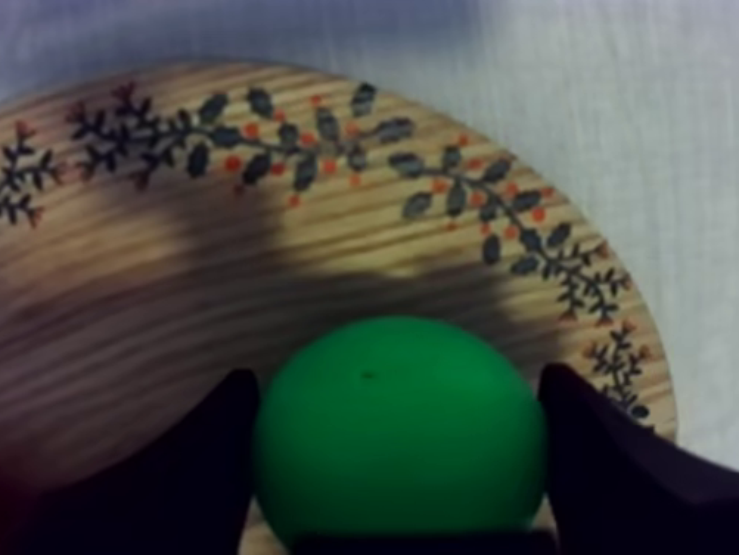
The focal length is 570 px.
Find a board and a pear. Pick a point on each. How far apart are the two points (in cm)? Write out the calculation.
Board: pixel (117, 295), depth ~ 13.5 cm
Pear: pixel (397, 430), depth ~ 11.1 cm
Offset across the image ~ 7.6 cm
Depth offset = 13.5 - 11.1 = 2.4 cm
Straight-line distance = sqrt(offset across the image**2 + depth offset**2) = sqrt(7.6**2 + 2.4**2) = 8.0 cm
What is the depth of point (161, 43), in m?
0.13
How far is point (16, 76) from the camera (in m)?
0.12
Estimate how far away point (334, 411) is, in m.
0.11
